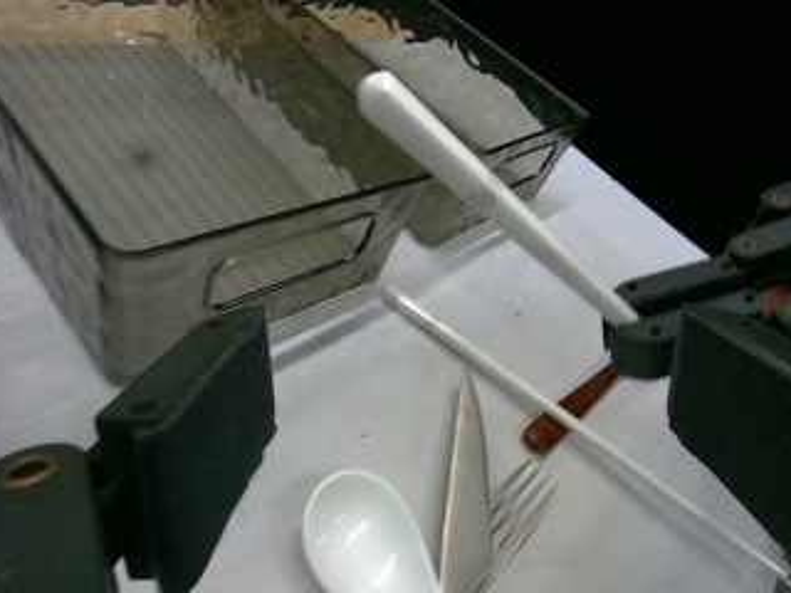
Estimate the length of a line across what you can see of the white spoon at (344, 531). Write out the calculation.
True size ≈ 4.4 cm
Edge pixels: (302, 531), (418, 531)
Apparent size = 418 − 302 = 116 px
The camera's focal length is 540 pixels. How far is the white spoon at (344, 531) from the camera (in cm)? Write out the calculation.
Depth = focal length × true size ÷ apparent size = 540 × 4.4 ÷ 116 = 20.5 cm
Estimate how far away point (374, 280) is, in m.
0.306
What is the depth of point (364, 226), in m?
0.262
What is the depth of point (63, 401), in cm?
20.0
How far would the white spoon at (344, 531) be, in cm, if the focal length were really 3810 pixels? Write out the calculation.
Depth = focal length × true size ÷ apparent size = 3810 × 4.4 ÷ 116 = 144.5 cm
